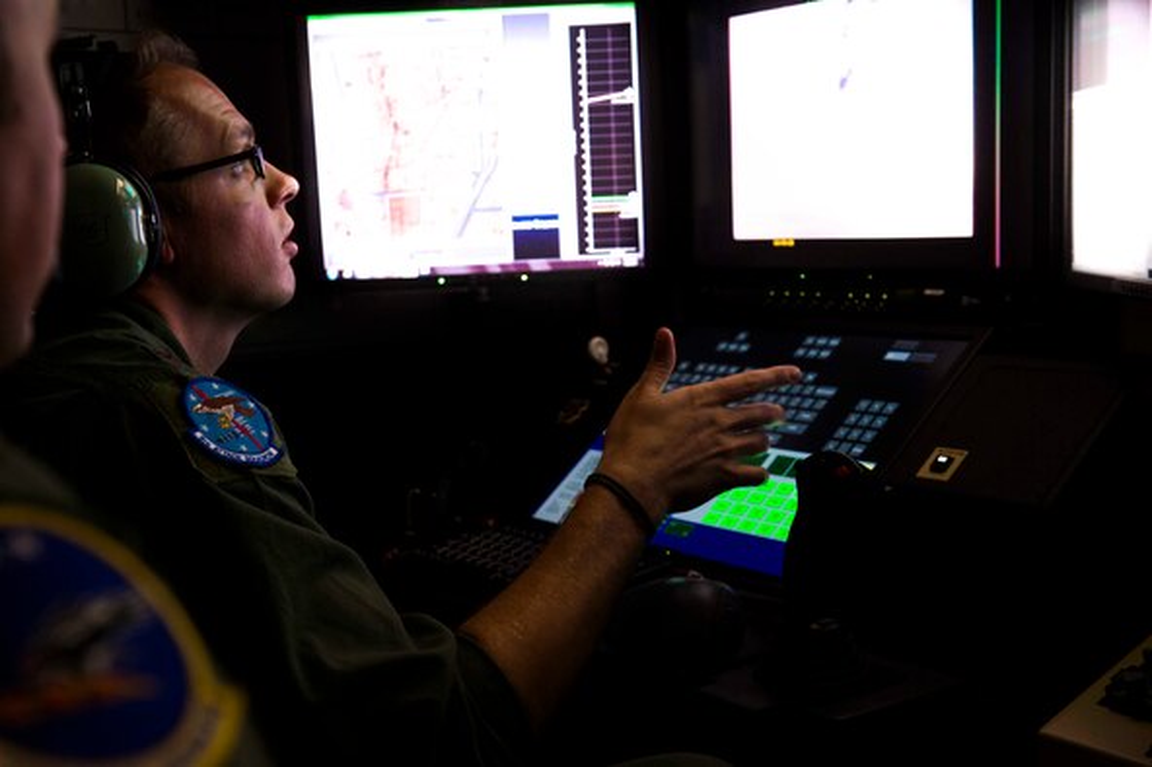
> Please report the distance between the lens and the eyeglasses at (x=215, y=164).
1.79 meters
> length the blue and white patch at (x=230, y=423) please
0.09 meters
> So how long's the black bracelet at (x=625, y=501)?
0.07 meters
